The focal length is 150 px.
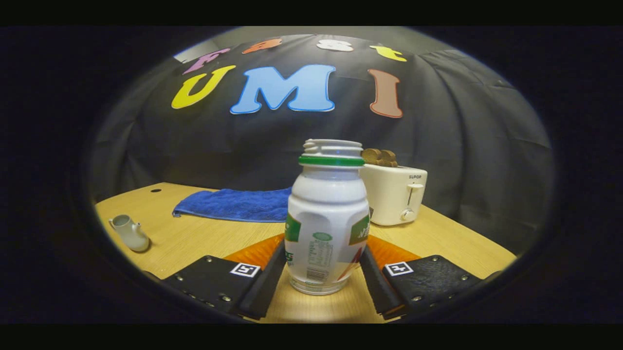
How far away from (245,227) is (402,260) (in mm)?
255

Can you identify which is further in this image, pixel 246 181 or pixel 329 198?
pixel 246 181

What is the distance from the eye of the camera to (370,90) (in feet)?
1.21

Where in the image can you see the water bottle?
[327,218]

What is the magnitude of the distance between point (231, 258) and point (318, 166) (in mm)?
96

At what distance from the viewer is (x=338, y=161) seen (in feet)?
0.27

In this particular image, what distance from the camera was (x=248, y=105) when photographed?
0.37m

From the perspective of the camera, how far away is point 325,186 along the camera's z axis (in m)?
0.09

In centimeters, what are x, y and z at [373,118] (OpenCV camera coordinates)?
(20.3, -25.7, 40.4)

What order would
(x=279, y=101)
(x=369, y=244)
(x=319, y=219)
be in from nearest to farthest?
(x=319, y=219)
(x=369, y=244)
(x=279, y=101)

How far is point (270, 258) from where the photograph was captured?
91 millimetres

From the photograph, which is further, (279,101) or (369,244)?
(279,101)

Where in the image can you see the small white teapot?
(128, 234)

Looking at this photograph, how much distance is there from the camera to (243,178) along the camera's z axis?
1.470 ft

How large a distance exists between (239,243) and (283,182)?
0.947 ft

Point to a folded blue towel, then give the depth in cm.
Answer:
(238,203), 28.9 cm

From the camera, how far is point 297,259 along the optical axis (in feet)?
0.32

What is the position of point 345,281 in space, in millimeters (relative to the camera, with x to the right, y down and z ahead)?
(33, 105, 111)

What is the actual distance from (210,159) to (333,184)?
51.1 centimetres

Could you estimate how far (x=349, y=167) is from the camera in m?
0.08

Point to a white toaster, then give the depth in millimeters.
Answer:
[395,194], 261 millimeters
